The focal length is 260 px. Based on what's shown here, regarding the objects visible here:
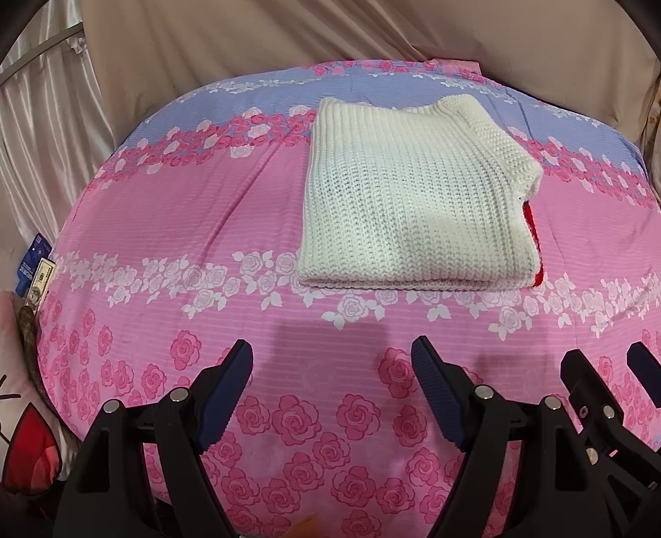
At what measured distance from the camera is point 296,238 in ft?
0.844

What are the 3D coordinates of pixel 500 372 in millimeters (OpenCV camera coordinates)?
(145, 87, 175)

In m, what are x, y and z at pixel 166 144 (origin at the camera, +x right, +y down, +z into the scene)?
(-0.332, -0.253, 0.410)

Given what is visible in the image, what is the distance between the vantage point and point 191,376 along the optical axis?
0.657 feet

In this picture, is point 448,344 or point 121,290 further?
point 121,290

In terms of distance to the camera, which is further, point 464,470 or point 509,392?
point 509,392

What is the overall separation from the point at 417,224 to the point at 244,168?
0.252 meters

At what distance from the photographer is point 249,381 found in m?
0.196

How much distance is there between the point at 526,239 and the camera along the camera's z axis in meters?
0.164

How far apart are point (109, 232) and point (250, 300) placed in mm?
319

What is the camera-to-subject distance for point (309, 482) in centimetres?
15.2

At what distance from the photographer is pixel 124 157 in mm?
440

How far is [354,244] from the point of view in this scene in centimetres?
20.2

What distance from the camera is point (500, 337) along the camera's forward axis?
0.621 ft

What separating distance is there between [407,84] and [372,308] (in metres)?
0.446

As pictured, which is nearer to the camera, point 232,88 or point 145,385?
point 145,385

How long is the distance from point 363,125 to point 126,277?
0.335 metres
